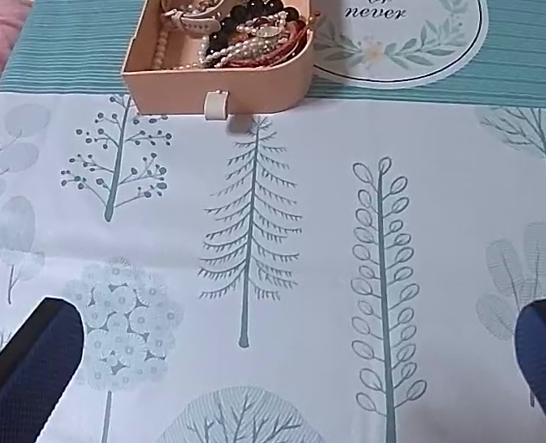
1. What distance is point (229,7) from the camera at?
39.5 cm
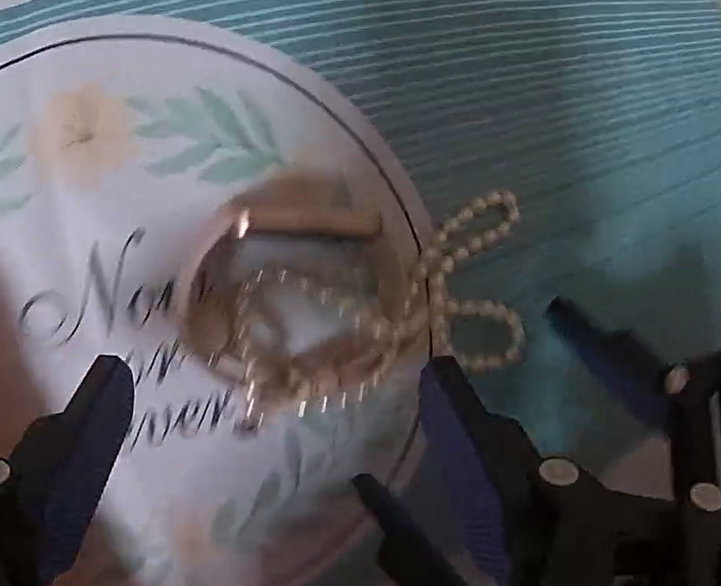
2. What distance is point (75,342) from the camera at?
14.7 cm
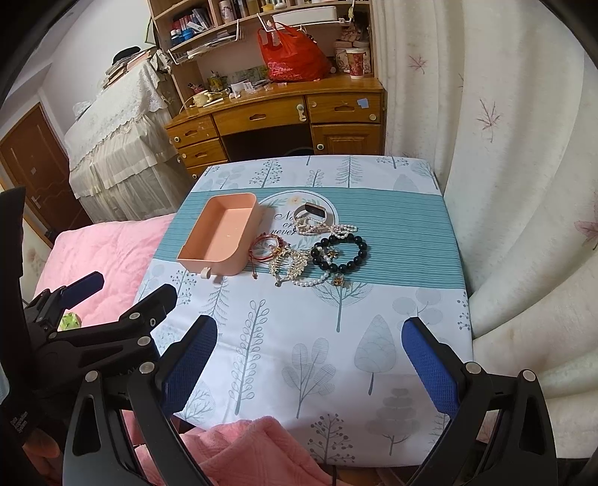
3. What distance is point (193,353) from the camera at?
8.2 cm
